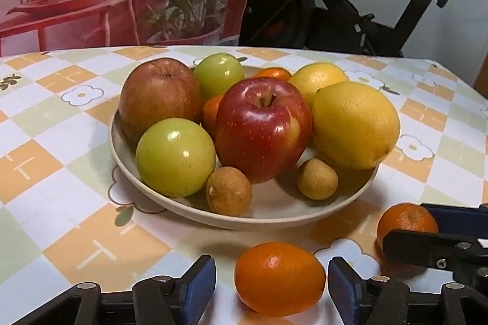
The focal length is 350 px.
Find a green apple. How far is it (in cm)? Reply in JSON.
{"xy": [175, 152], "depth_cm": 18.3}
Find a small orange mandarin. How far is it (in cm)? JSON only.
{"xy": [280, 279], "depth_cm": 14.2}
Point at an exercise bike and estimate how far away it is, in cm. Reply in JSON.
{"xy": [283, 15], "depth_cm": 123.9}
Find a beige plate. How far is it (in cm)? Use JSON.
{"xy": [278, 204], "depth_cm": 22.3}
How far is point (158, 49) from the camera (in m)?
0.40
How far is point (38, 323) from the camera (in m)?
0.07
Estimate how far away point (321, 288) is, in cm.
15.2
